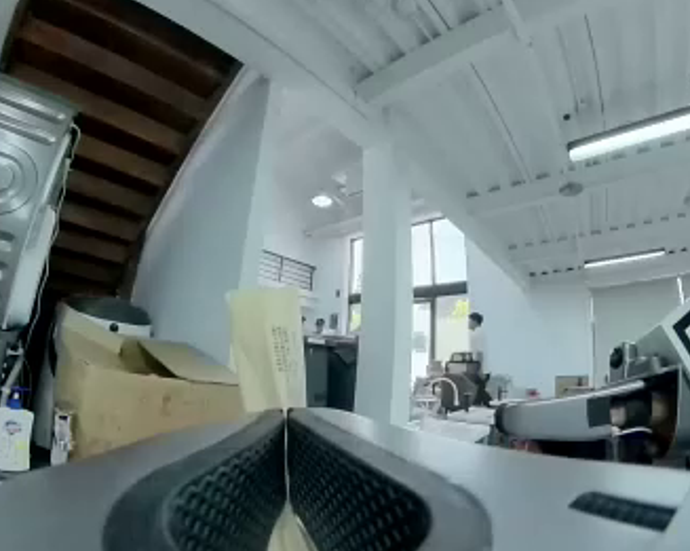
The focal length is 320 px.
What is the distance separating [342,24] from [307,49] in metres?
0.25

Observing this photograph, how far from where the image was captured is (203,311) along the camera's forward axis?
1402 mm

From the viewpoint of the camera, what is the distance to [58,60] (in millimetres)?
1013

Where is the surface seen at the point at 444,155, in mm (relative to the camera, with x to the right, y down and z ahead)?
(869, -1008, 2639)

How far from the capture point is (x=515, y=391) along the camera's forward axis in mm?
5649

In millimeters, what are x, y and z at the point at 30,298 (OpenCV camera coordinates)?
(-1092, 99, 784)

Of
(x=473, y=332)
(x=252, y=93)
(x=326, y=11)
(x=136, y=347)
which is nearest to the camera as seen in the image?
(x=136, y=347)

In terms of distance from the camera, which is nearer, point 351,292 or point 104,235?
point 104,235

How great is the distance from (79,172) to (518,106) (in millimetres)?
3053

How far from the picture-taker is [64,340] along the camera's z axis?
2.458 ft

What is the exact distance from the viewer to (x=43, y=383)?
1.18 metres

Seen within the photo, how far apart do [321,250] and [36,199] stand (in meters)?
6.91

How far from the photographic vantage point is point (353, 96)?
5.764 feet

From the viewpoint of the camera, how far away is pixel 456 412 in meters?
2.75

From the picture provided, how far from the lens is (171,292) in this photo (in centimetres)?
171.6

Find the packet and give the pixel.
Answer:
[269, 347]

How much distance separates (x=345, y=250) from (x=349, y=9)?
6126 millimetres

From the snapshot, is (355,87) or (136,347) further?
(355,87)
